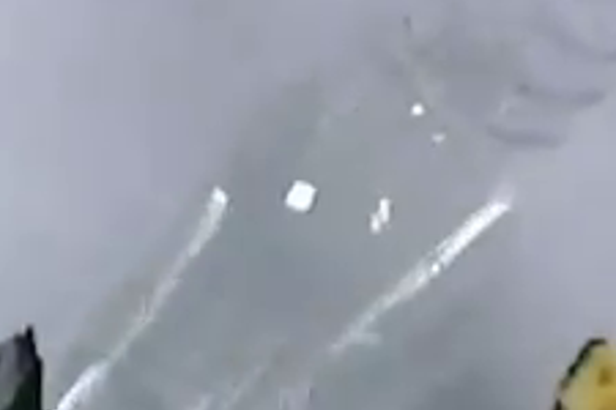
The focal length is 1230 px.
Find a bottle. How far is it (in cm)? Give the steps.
Pixel: (305, 307)
Endpoints: (208, 184), (439, 386)
Apparent size = √((439 - 208)² + (386 - 184)²) = 307 px
True size ≈ 4.6 cm
Depth = focal length × true size / apparent size = 1230 × 4.6 / 307 = 18.4 cm
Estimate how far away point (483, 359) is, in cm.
17.8
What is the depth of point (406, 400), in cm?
18.9
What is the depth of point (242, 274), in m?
0.19
